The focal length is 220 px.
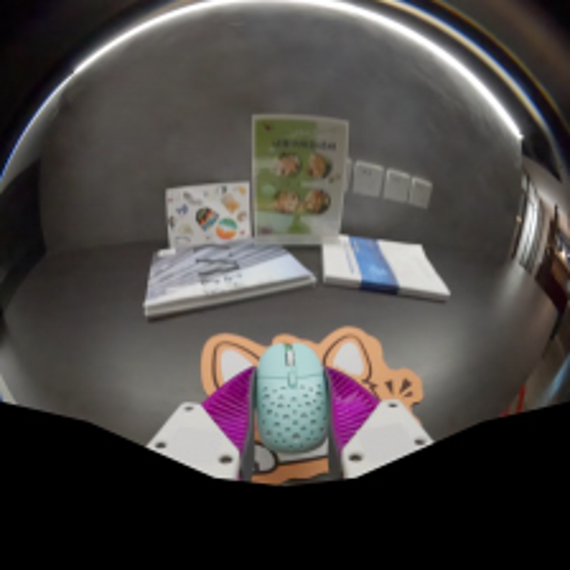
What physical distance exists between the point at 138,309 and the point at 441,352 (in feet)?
1.661

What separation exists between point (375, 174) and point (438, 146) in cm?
29.5

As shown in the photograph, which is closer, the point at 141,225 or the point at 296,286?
the point at 296,286

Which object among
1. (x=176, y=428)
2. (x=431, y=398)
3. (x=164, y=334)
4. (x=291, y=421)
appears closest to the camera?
(x=176, y=428)

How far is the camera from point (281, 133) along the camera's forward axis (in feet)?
1.303

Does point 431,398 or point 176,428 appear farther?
point 431,398

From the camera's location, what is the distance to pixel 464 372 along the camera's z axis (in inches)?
9.41

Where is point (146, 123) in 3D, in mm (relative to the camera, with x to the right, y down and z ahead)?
(-366, -423, 369)

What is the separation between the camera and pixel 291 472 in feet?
0.483

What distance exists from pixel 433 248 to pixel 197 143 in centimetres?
83.9

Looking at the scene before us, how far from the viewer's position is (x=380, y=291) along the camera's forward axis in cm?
41.4

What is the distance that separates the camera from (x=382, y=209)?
1.969ft

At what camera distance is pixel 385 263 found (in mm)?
474

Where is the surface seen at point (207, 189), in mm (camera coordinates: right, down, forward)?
(-191, -232, 487)

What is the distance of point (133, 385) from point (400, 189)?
2.517 feet

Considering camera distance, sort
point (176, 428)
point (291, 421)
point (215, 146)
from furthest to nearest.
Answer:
point (215, 146) > point (291, 421) > point (176, 428)

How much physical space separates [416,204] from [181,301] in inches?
27.81

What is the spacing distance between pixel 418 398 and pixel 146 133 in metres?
0.776

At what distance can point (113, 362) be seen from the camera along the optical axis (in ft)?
0.722

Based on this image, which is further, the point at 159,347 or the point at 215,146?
the point at 215,146

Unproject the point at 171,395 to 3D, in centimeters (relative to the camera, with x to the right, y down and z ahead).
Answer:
(-12.9, 12.6, 20.5)

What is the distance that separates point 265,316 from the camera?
0.336 m

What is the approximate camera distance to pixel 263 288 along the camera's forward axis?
372mm
